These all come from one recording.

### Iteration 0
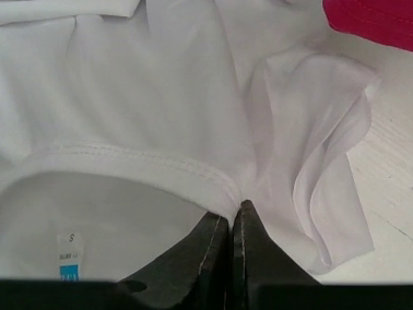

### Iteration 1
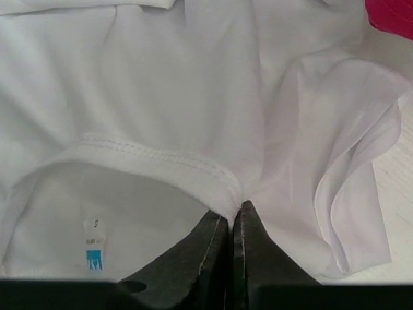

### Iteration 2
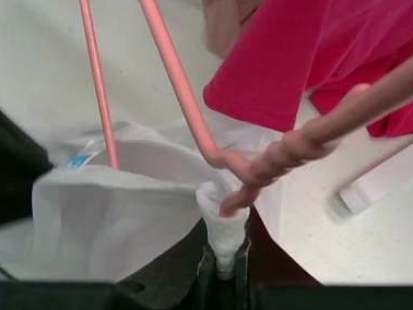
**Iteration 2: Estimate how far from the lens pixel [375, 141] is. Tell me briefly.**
Looks like 45 centimetres.

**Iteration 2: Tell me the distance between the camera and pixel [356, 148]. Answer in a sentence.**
Pixel [356, 148] sits about 44 centimetres away.

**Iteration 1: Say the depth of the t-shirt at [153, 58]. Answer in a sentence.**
I'd estimate 30 centimetres.

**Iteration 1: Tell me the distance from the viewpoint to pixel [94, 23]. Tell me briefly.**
Around 30 centimetres.

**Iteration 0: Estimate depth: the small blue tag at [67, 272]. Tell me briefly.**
Looks like 27 centimetres.

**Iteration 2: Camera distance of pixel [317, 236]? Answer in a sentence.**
I'd say 41 centimetres.

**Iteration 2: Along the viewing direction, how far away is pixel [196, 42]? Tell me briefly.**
46 centimetres, roughly.

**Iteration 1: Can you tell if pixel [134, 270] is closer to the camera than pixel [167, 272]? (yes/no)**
no

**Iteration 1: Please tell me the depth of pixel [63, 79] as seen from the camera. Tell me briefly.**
Approximately 29 centimetres.

